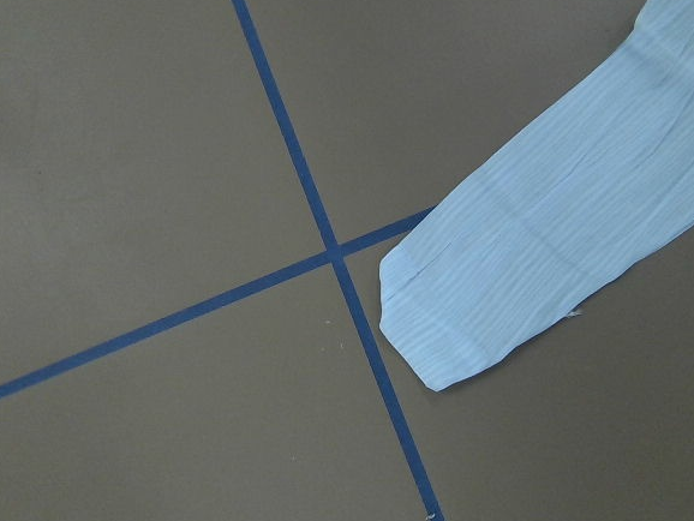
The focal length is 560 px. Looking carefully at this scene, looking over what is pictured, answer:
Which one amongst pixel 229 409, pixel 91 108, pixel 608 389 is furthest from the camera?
pixel 91 108

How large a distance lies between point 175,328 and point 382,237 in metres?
0.178

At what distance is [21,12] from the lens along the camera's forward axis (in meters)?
0.494

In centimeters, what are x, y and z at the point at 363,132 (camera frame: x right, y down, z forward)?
(1.3, -10.1, 44.1)

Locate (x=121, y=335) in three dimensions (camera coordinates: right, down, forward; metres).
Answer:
(-0.180, 0.060, 0.450)

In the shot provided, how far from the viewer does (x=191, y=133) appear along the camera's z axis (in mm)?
460

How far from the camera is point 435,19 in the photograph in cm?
44.3

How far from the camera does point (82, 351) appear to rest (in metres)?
0.454

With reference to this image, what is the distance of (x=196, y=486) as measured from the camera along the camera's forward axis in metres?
0.430

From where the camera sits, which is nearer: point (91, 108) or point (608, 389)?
point (608, 389)

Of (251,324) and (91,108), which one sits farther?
(91,108)

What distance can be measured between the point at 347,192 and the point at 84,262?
0.223 meters

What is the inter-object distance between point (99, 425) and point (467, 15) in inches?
17.19

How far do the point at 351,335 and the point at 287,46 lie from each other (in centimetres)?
24.1

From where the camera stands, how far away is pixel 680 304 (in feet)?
1.299

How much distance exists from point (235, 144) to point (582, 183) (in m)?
0.272

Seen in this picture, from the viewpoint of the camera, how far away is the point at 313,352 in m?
0.429

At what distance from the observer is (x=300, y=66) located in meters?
0.454

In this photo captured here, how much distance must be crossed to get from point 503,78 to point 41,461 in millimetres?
473

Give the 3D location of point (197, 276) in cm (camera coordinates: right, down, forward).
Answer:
(-11.9, 1.3, 44.7)

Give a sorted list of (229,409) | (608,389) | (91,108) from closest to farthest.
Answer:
1. (608,389)
2. (229,409)
3. (91,108)

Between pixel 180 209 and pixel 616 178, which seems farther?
pixel 180 209

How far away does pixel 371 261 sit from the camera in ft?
1.411
